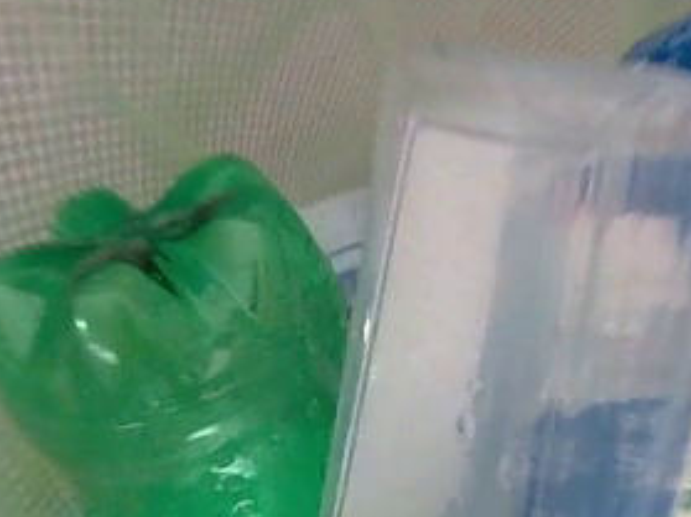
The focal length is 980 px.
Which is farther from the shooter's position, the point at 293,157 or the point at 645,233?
the point at 293,157

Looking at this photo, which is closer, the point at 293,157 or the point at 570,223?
the point at 570,223

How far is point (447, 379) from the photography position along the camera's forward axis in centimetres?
12.9

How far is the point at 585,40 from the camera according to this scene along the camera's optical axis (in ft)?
0.848

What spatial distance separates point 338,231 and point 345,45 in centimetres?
4.4

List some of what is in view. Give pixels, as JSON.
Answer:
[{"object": "clear white-labelled bottle", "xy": [560, 463]}]

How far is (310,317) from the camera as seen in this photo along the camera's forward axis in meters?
0.168

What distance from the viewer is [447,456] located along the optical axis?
0.130 m

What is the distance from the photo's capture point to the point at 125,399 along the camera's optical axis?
156mm

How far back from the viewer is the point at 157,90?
0.189 metres

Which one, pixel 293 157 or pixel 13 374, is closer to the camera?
pixel 13 374

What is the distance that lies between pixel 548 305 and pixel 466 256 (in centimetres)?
1.3

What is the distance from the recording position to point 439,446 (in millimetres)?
131

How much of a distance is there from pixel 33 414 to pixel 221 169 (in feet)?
0.171

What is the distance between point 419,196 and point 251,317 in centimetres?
4.3

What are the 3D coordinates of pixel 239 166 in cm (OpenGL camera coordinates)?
(-1.8, 1.6, -17.5)

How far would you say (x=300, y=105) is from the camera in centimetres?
22.8

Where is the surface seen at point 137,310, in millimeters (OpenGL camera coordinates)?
(-32, -8, -153)
